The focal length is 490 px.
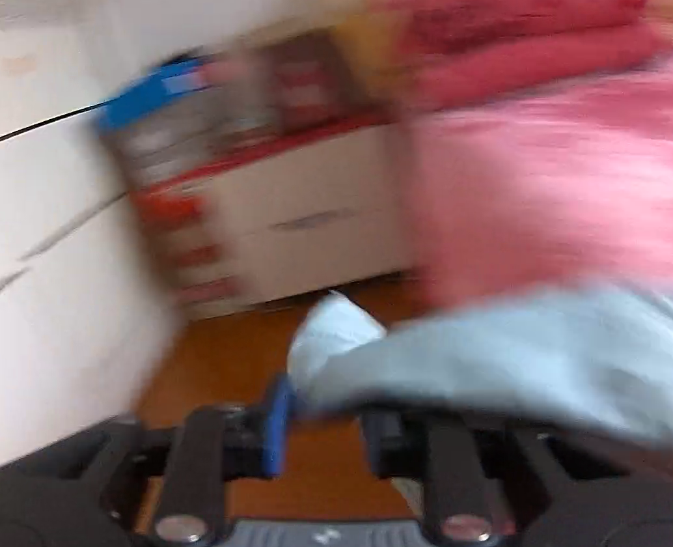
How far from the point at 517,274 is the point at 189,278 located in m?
1.197

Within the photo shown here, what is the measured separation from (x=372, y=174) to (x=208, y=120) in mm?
531

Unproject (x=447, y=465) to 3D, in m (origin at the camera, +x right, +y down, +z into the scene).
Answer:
(0.019, 0.033, 0.078)

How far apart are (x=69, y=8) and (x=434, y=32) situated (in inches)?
42.87

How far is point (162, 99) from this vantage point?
47.44 inches

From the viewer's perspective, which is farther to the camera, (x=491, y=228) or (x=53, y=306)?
(x=53, y=306)

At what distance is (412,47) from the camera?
0.898 metres

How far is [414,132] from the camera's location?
0.999 metres

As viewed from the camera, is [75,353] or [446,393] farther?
[75,353]

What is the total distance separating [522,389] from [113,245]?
1.280m

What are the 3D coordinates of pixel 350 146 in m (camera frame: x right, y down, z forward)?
(0.034, -0.305, 1.154)

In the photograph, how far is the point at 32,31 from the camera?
39.08 inches

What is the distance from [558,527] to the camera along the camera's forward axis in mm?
58

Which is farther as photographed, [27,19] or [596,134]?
[27,19]

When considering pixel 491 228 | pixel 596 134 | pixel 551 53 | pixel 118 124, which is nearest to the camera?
pixel 491 228

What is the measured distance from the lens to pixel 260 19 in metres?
1.323

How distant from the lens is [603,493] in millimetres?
63

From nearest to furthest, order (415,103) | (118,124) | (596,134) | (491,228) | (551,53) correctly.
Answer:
(491,228)
(596,134)
(551,53)
(415,103)
(118,124)

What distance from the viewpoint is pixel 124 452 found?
0.080m

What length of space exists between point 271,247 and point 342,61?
1.882ft

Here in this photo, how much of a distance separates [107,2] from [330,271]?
3.729 ft

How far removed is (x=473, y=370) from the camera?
10.3 cm

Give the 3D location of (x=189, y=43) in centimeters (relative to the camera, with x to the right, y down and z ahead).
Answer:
(-45.3, -71.4, 134.9)
